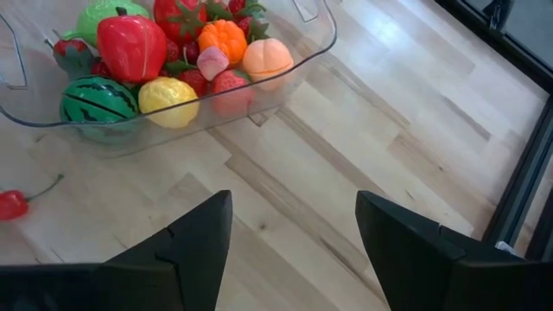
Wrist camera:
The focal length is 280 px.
Would the NumPy slice img[:, img.shape[1] // 2:] include the yellow fruit near column 166, row 92?
A. no B. yes
Answer: A
If the robot grabbed the strawberry near column 191, row 77 when it meant to grab the tupperware near column 22, row 100, did it err to the right or left?
A. right B. left
Answer: A
Should I advise someone starting from the tupperware near column 22, row 100 to search to the left in the image for the yellow fruit near column 166, row 92?
A. yes B. no
Answer: B
If you counted objects on each side of the photo's vertical midline, which side's count, left or right, would include the strawberry near column 191, row 77?
A. right B. left
Answer: B
